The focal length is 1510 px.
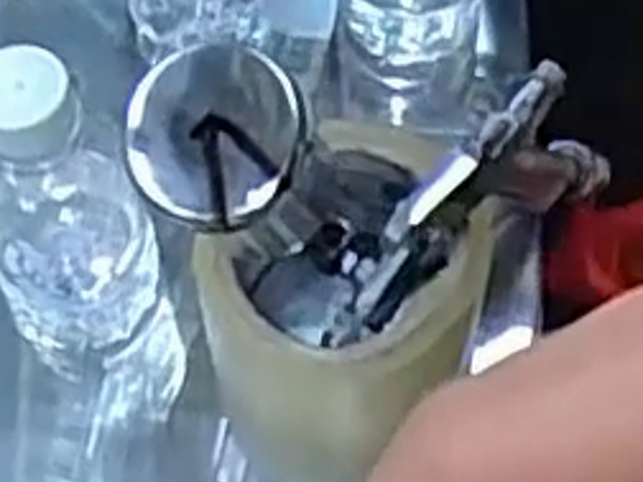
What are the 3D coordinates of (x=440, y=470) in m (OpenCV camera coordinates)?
(0.022, 0.043, 0.285)

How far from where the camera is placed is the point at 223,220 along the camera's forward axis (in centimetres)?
43.6

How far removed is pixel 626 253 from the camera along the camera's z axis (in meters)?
0.68

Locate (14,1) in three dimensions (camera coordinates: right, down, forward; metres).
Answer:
(-0.133, -0.104, 0.650)

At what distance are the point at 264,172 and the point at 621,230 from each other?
289mm

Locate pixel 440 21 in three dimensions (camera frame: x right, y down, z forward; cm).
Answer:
(4.9, -9.1, 62.8)

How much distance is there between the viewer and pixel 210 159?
44.0 cm

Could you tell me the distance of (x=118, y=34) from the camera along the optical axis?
0.64 metres

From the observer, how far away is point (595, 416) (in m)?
0.28

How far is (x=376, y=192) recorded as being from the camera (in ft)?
1.83

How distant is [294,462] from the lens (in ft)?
1.81

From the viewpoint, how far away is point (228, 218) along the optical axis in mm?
435

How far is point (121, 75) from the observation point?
63.0 cm
